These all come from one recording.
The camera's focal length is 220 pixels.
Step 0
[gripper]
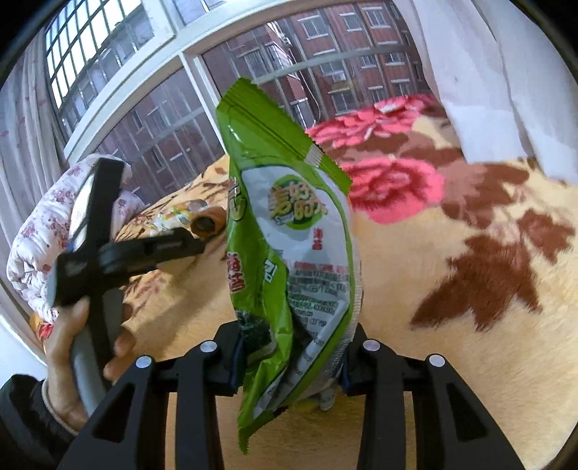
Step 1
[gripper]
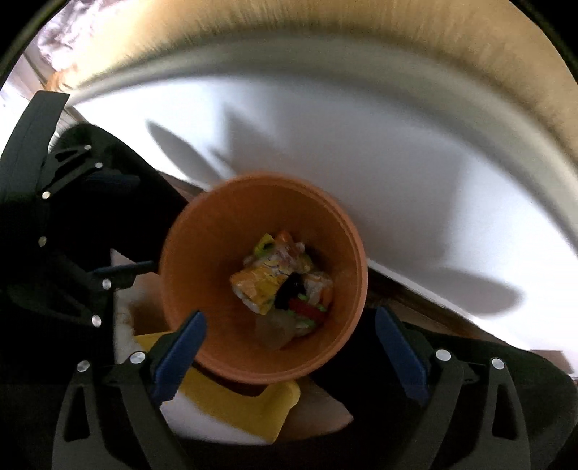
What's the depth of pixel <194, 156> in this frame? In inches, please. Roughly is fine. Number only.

13

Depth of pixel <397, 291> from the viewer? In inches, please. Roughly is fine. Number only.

15

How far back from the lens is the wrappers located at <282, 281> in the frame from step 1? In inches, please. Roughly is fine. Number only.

12

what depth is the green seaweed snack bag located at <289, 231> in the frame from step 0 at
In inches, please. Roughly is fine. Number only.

3

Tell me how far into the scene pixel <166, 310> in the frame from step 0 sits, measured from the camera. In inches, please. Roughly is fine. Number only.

9

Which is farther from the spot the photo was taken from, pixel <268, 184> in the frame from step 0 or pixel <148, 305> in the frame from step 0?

pixel <148, 305> in the frame from step 0

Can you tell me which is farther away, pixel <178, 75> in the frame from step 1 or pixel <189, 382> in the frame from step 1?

pixel <189, 382> in the frame from step 1

